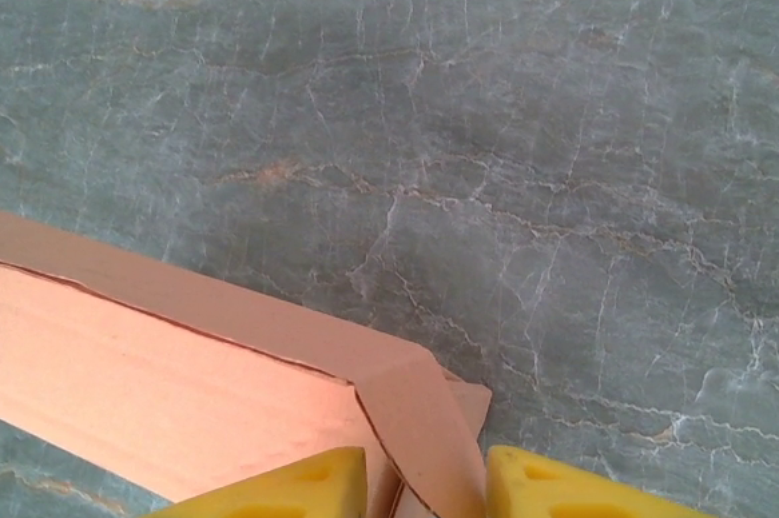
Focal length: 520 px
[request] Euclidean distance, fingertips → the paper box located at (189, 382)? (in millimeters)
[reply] 55 mm.
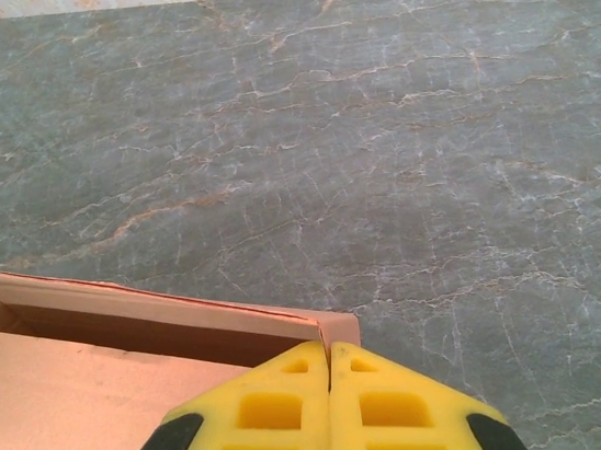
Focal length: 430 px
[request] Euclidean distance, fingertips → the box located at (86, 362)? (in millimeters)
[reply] 84 mm.
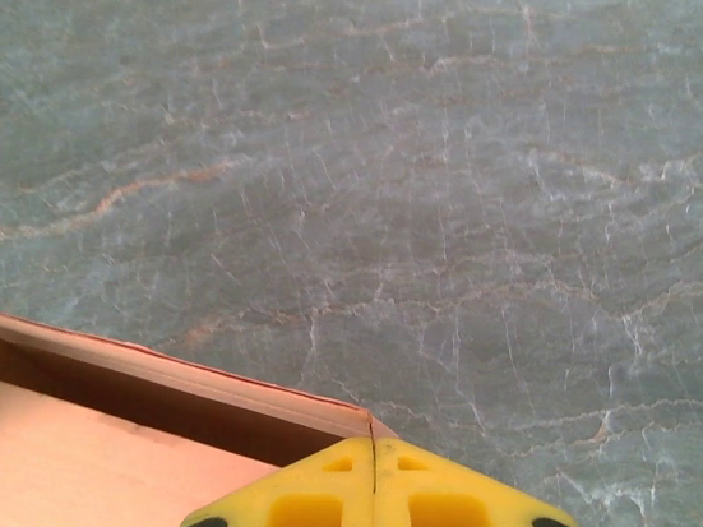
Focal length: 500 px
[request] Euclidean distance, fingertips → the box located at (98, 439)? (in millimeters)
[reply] 85 mm.
